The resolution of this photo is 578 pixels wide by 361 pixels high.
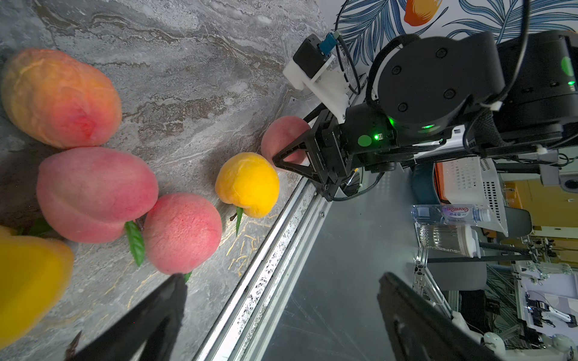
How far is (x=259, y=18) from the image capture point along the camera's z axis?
363 millimetres

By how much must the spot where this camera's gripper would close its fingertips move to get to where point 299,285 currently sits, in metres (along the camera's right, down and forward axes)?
(0.025, 0.131, 0.245)

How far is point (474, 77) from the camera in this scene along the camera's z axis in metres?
0.142

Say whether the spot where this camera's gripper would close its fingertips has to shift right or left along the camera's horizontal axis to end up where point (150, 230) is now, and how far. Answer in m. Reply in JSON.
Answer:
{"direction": "left", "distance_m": 0.122}

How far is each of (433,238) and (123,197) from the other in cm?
83.6

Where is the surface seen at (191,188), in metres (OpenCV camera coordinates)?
(-0.117, 0.021, 0.256)

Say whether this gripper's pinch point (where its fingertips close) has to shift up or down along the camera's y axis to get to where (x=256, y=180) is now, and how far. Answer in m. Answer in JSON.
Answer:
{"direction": "up", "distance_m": 0.041}

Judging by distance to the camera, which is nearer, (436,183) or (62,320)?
(62,320)

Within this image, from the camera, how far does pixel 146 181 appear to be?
171 millimetres

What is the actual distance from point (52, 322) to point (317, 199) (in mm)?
349

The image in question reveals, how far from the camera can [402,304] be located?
0.082 m

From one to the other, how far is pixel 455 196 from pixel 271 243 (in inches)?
25.12

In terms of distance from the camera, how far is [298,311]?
33.3 cm

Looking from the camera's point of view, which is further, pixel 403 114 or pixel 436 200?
pixel 436 200

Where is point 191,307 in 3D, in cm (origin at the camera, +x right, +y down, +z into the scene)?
(-11.0, 15.2, 24.0)

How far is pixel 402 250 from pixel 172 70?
2.239 feet

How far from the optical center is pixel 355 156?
0.263 meters

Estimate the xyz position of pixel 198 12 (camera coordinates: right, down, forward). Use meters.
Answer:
(-0.124, -0.214, 0.291)

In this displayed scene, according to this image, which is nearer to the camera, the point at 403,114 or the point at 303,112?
the point at 403,114

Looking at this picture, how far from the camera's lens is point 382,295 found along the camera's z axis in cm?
9.2

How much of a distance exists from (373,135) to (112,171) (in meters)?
0.242

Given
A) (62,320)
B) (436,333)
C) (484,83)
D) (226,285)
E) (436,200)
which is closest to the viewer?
(436,333)

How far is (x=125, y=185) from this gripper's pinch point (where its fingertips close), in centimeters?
14.4

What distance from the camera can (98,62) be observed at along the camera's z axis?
0.213m

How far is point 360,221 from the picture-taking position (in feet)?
1.558

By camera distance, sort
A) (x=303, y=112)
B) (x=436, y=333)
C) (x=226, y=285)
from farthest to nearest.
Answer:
(x=303, y=112) → (x=226, y=285) → (x=436, y=333)

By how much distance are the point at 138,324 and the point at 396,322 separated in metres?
0.098
